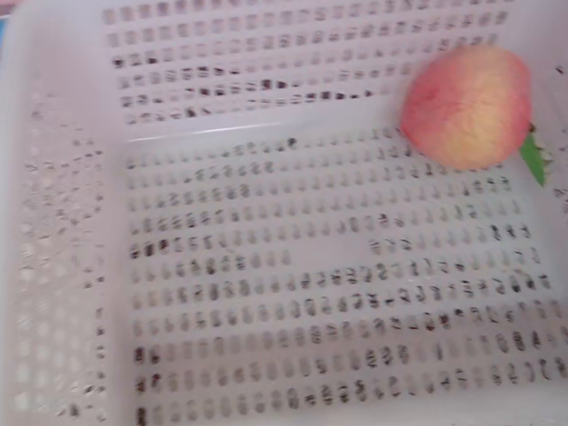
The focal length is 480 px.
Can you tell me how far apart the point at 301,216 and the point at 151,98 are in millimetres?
124

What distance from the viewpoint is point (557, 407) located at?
29.0 centimetres

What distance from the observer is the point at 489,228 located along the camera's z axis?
0.334 m

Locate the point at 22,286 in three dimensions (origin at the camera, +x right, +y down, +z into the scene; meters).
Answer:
(-0.113, 0.029, 0.188)

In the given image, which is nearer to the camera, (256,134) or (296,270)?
(296,270)

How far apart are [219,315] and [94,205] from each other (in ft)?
0.327

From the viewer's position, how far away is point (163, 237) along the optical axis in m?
0.302

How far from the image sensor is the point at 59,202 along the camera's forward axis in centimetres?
23.8

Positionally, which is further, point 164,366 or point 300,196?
point 300,196

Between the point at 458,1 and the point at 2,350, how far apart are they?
1.017 ft

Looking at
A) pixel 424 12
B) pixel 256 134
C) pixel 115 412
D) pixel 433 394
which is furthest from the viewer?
pixel 256 134

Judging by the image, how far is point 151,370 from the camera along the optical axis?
0.265 metres

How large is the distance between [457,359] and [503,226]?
0.093 m

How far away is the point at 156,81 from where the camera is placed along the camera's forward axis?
30.6 centimetres

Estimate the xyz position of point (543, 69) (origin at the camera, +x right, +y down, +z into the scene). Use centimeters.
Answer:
(16.1, -8.4, 34.5)

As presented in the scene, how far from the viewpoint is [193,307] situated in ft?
0.935

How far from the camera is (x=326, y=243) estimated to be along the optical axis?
1.041 ft

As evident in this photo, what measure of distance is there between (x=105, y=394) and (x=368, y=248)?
0.182 m

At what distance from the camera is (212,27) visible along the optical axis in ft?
0.953

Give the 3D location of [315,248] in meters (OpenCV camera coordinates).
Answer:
(0.017, 0.022, 0.315)

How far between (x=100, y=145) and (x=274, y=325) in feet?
0.516

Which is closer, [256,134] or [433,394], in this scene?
[433,394]

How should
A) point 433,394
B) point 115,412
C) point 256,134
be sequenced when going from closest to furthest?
1. point 115,412
2. point 433,394
3. point 256,134
